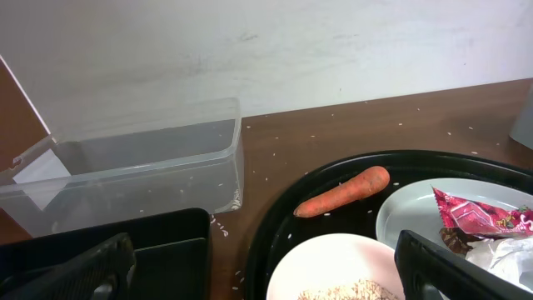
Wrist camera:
### What's the lateral misalignment of the red snack wrapper at (484, 220) relative to the jaws?
1. 20.3 cm left
2. 20.3 cm right
2

### Operator question: how far should I jog the arm left/right and up/down to center on the white plate at (337, 258)?
1. 6.3 cm right, 11.7 cm down
2. 6.3 cm left, 11.7 cm up
3. 6.3 cm left, 11.7 cm down
4. 6.3 cm right, 11.7 cm up
1

### How far forward must the end effector still travel before its fingertips come level with the tissue at (502, 257)?
1. 14.2 cm
2. 8.3 cm
2

### The white plate at (337, 258): how far in front of the fingers, along the direction the hand points?
1. 6.3 cm
2. 4.0 cm
3. 10.0 cm
4. 2.5 cm
3

### camera view, up or down, to get the fingers pointed at the tissue at (502, 257)
1. up
2. down
2

### How far should the end effector advance along its axis to be level with the red snack wrapper at (484, 220)?
1. 62.5 cm
2. 12.6 cm
3. 21.4 cm
4. 36.6 cm
2

### Still short of the round black tray at (413, 166) after the jaws advance 53 cm straight ahead?
1. Yes
2. No
2

